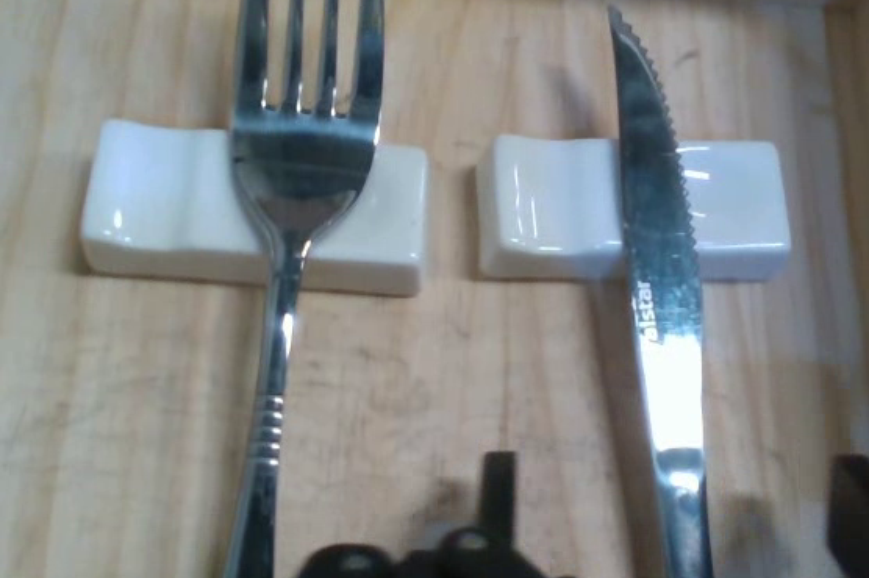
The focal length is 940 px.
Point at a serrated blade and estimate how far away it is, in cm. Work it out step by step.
Position in the image: (658, 236)
Edges: (635, 326), (700, 319)
Size in pixels = sqrt((700 - 635)^2 + (326 - 319)^2) = 65 px
True size: about 1.6 cm
Distance from the camera = focal length * true size / size in pixels = 940 * 1.6 / 65 = 23.1 cm
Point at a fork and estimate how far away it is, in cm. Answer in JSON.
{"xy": [300, 160], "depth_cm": 20.2}
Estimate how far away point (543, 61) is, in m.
0.252
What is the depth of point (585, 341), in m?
0.226
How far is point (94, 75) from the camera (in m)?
0.233
